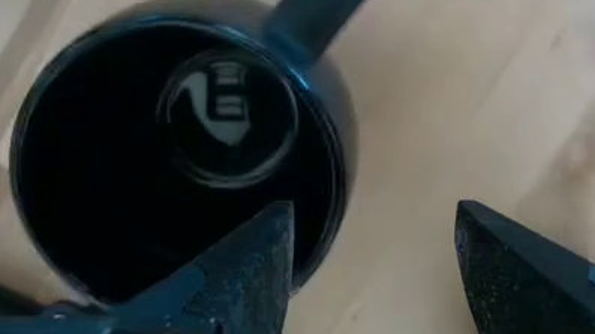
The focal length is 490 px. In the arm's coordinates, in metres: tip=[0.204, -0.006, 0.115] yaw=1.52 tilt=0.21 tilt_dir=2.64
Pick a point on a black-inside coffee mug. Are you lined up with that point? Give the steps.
Black-inside coffee mug: pixel (185, 128)
Spot straight below the gripper: (326, 130)
Error right in the image ≈ -0.065 m
Error up in the image ≈ 0.005 m
Image right, in the arm's axes = (cos(yaw), sin(yaw)) = (cos(1.52), sin(1.52)) = (0.051, 0.999)
Image up, in the arm's axes = (-sin(yaw), cos(yaw)) = (-0.999, 0.051)
Move = error right × image right + error up × image up = -0.065 × (0.051, 0.999) + 0.005 × (-0.999, 0.051) = (-0.008, -0.065) m
Goal = tip + move = (0.204, -0.006) + (-0.008, -0.065) = (0.196, -0.071) m
Length of the move = √((-0.008)² + (-0.065)²) = 0.065 m
Lined up (within 0.02 m)? 0.065 ≥ 0.02, so no
